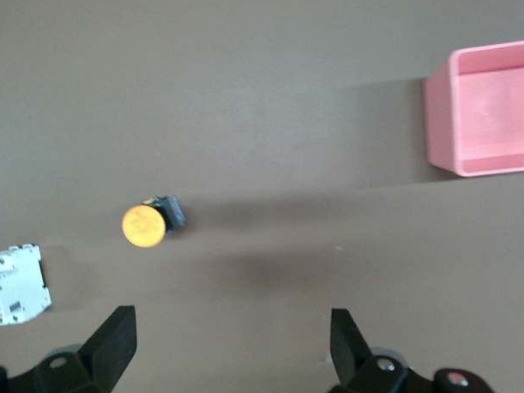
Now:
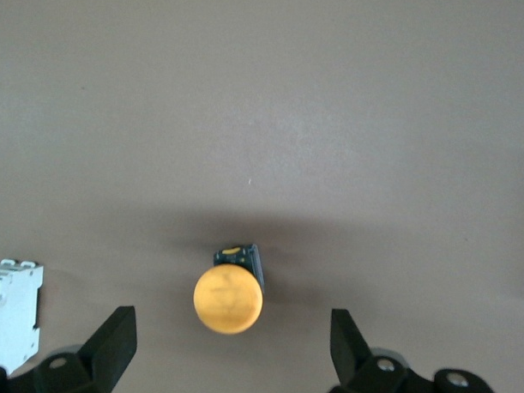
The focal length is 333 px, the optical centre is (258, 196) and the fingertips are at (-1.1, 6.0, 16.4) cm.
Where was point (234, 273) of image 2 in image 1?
[142, 210]
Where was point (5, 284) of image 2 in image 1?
[14, 258]
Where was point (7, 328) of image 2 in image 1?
[24, 286]
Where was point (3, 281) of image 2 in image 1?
[12, 256]
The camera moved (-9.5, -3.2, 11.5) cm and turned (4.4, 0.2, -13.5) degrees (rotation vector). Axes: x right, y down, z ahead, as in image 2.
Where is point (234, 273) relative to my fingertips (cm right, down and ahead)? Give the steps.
Same point in image 1: (142, 210)
Lens distortion: small
Without the rotation = (142, 210) rotated by (-4.4, -0.2, 13.5) degrees = (137, 208)
Disparity in x = 137 − 234 = -97 px
Pixels from centre = 137 − 258 = -121 px
Depth = (focal length × move right − pixels from centre × move ahead) ÷ disparity = (333 × (-9.5) − (-121) × 11.5) ÷ (-97) = (-3163.5 − (-1391.5)) ÷ (-97) = -1772 ÷ (-97) = 18.3 cm
Right of the camera = (x − centre x) × depth ÷ focal length = (234 − 258) × 18.3 ÷ 333 = -1.3 cm
Down from the camera = (y − centre y) × depth ÷ focal length = (273 − 196) × 18.3 ÷ 333 = 4.2 cm
Offset = (right, down, depth) − fingertips = (-1.3, 4.2, 18.3) − (-1.1, 6.0, 16.4) = (-0.2, -1.8, 1.9) cm
Between the fingers? no
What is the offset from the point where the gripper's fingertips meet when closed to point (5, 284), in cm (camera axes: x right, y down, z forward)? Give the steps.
Same point in image 1: (14, 258)
Lens distortion: small
Without the rotation = (14, 258) rotated by (-4.4, -0.2, 13.5) degrees = (-1, 225)
Disparity in y = 225 − 284 = -59 px
Pixels from centre = 225 − 196 = 29 px
Depth = (focal length × move down − pixels from centre × move ahead) ÷ disparity = (333 × (-3.2) − 29 × 11.5) ÷ (-59) = (-1065.6 − 333.5) ÷ (-59) = -1399.1 ÷ (-59) = 23.7 cm
Right of the camera ≈ -18.2 cm
Down from the camera ≈ 6.4 cm
Offset = (right, down, depth) − fingertips = (-18.2, 6.4, 23.7) − (-1.1, 6.0, 16.4) = (-17.1, 0.4, 7.3) cm
Between the fingers? no
